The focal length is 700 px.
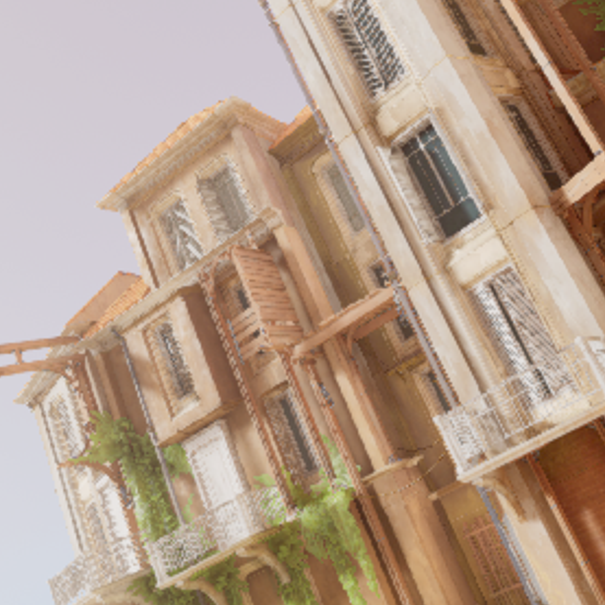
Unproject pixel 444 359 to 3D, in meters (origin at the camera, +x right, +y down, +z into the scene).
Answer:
(2.96, 1.14, 14.16)

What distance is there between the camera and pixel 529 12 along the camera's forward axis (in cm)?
1774

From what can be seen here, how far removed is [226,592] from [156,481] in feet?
13.9

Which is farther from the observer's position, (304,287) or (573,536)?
(304,287)

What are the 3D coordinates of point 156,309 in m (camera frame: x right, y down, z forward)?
(-4.44, 0.12, 23.57)

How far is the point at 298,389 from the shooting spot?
2072cm

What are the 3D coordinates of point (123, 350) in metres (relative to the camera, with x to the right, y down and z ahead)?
(-5.67, 1.49, 24.79)

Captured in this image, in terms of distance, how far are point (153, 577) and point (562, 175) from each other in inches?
670

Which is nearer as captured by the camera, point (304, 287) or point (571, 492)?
point (571, 492)

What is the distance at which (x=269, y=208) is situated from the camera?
69.5 ft

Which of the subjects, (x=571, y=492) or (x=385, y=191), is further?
(x=385, y=191)

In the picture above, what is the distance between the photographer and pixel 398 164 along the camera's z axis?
15.2m

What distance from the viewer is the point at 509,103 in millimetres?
15505

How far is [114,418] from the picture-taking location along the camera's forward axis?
2472cm

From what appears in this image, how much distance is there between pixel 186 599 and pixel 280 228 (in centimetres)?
1134

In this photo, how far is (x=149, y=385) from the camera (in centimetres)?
2361

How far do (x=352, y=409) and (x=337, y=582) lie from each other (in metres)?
4.75

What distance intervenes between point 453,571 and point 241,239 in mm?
11441

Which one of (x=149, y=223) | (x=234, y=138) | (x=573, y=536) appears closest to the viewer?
(x=573, y=536)

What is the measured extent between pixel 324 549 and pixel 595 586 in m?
9.08

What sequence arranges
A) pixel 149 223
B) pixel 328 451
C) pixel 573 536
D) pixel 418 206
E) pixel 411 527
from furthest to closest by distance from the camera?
pixel 149 223 → pixel 328 451 → pixel 411 527 → pixel 418 206 → pixel 573 536

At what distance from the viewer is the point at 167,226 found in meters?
24.6

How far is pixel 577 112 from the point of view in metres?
12.8
